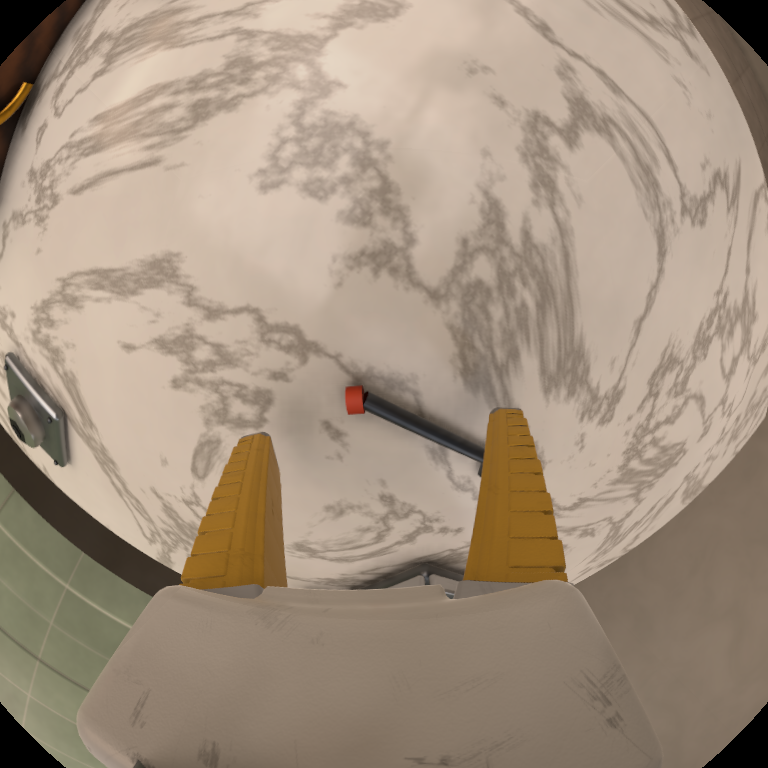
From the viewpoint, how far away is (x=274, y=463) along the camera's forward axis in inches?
5.82

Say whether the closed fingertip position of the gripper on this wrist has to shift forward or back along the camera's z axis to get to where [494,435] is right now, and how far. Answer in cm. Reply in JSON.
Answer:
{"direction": "back", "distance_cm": 4.0}

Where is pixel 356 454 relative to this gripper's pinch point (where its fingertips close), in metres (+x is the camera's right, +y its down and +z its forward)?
(-0.018, 0.019, 0.055)

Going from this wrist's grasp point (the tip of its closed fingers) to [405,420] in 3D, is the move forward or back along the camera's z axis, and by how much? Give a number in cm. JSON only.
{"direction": "forward", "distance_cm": 2.3}

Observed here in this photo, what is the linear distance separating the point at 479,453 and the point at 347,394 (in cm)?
10.6

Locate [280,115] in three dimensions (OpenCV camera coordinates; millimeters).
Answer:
(-54, -140, 106)

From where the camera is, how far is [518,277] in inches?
6.08

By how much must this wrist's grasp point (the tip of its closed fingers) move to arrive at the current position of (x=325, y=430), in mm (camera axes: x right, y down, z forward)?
(-39, -1, 43)

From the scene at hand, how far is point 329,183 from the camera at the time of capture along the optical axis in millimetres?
128

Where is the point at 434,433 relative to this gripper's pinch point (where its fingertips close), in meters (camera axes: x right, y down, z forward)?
(0.036, -0.001, 0.029)

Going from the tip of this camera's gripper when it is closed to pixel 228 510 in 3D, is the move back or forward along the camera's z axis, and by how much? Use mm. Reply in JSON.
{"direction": "back", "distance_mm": 79}

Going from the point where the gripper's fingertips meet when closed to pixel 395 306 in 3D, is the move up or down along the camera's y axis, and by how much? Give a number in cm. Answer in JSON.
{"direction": "up", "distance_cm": 7.7}

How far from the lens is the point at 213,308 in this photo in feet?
0.525

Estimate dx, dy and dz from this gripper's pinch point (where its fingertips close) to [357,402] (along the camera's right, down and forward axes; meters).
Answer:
(-0.013, -0.023, 0.011)

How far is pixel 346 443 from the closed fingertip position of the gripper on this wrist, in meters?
0.056

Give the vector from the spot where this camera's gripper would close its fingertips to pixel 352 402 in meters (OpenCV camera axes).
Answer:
(-0.016, -0.023, 0.011)

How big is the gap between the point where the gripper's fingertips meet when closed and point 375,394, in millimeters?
39

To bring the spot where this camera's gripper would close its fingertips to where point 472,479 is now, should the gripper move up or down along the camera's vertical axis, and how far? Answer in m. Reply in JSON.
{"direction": "down", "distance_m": 0.047}
